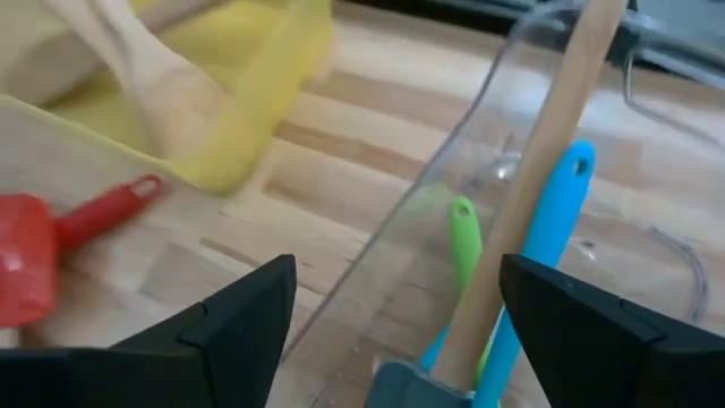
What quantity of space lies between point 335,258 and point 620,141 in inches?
8.14

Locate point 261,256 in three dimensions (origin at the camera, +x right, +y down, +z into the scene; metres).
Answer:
(-0.071, 0.034, 0.240)

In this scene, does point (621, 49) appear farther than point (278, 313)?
Yes

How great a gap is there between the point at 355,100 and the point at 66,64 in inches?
9.15

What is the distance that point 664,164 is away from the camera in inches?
9.36

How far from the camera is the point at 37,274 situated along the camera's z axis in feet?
0.72

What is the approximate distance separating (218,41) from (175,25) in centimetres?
4.1

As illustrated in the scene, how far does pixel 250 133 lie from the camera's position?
239 mm

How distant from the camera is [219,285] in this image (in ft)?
0.77

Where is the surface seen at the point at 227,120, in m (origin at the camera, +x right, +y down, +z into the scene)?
(-0.081, -0.048, 0.208)

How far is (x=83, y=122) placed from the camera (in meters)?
0.29

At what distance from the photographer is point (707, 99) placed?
253 millimetres

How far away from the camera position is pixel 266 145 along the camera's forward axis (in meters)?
0.27

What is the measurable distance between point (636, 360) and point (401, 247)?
6.92 inches

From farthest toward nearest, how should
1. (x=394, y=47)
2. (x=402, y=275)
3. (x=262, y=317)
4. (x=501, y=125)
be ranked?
1. (x=394, y=47)
2. (x=501, y=125)
3. (x=402, y=275)
4. (x=262, y=317)

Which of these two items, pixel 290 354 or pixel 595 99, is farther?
pixel 595 99

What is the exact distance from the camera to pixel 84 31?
26.3 cm
